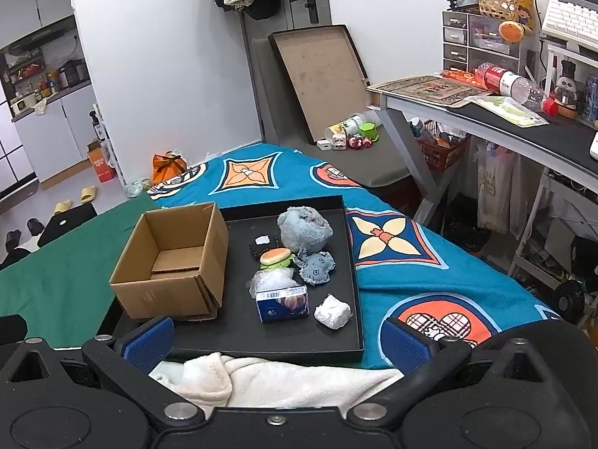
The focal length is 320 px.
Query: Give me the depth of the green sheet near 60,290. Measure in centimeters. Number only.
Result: 59.6
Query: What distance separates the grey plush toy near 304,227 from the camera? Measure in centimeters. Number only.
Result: 52.0
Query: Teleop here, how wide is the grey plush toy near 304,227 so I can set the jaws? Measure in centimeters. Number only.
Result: 9.0
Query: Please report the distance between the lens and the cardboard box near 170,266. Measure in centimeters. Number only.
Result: 57.5
